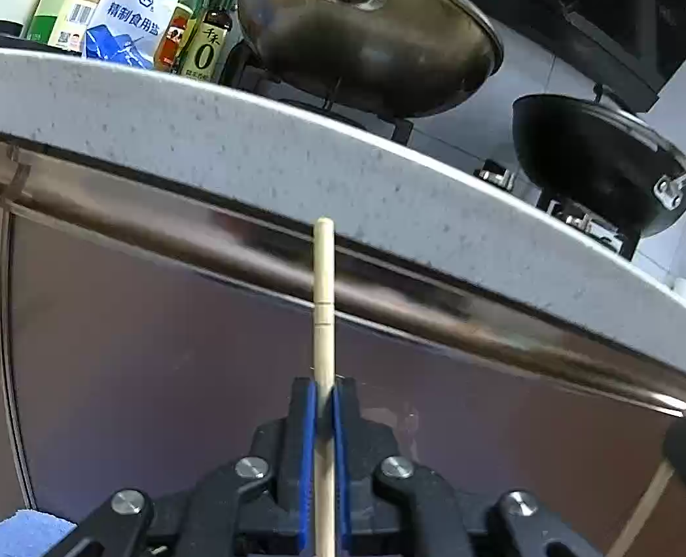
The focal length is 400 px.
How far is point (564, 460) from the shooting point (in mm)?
237

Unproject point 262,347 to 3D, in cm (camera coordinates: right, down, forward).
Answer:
(-3.9, 3.3, 18.9)

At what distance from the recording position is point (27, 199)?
15.6 cm

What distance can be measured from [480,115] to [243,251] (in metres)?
0.669

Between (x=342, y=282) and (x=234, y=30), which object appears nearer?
(x=342, y=282)

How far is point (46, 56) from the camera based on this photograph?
0.129 metres

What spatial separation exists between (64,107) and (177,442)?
19.1 centimetres

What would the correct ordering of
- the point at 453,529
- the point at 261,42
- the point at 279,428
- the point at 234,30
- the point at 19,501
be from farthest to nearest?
the point at 234,30 → the point at 261,42 → the point at 19,501 → the point at 279,428 → the point at 453,529

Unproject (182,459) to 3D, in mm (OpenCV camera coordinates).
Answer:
(-96, 110, 212)

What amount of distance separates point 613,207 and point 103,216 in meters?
0.541

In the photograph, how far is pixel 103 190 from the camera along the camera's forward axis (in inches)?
6.25

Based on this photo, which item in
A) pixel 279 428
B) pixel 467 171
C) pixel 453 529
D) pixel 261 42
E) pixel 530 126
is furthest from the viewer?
pixel 467 171

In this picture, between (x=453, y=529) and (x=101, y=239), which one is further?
(x=101, y=239)

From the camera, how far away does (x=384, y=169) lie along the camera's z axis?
15.9cm

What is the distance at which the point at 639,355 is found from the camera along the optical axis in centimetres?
20.7

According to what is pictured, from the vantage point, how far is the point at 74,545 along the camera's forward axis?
0.049m

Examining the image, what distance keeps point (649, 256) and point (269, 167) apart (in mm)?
1042

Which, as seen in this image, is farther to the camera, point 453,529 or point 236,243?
point 236,243

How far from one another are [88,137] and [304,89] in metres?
0.335

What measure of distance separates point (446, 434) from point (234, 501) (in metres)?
0.175

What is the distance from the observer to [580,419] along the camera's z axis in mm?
224

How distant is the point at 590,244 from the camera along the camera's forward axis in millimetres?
176

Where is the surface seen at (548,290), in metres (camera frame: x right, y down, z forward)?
(0.103, 0.006, 0.182)
